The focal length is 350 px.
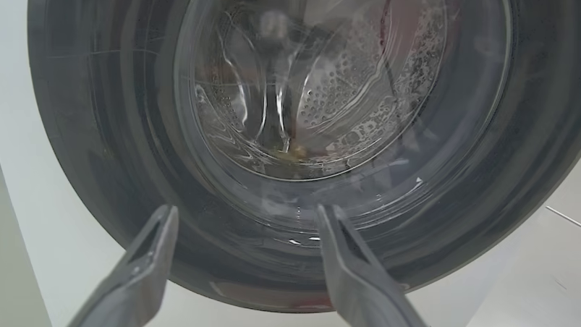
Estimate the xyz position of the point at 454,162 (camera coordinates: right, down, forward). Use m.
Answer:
(0.171, 0.000, 0.397)

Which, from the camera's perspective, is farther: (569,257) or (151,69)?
(569,257)

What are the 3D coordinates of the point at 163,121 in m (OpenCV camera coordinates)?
(-0.114, -0.039, 0.315)

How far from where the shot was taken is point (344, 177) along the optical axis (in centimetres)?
42.2

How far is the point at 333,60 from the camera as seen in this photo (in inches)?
14.79

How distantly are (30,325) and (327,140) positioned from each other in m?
0.552

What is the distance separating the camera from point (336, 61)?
1.237 feet

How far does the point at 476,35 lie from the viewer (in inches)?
14.28

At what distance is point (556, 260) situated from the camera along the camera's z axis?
1018 millimetres

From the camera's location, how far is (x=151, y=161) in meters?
0.324

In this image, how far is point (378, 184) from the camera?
418mm

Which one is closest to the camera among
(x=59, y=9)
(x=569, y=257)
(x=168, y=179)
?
(x=59, y=9)

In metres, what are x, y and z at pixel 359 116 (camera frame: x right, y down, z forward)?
(0.076, -0.051, 0.411)

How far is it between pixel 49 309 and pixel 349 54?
19.32 inches

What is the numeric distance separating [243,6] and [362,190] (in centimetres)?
23.0

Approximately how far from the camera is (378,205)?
41.4 cm

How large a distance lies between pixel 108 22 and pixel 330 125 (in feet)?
0.791

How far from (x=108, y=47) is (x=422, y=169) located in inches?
12.97

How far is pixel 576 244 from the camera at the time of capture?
111.4 centimetres

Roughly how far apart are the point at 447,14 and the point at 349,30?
90 millimetres

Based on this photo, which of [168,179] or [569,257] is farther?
[569,257]

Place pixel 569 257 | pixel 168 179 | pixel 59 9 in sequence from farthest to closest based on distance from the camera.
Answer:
pixel 569 257, pixel 168 179, pixel 59 9

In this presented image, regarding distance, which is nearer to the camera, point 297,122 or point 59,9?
point 59,9
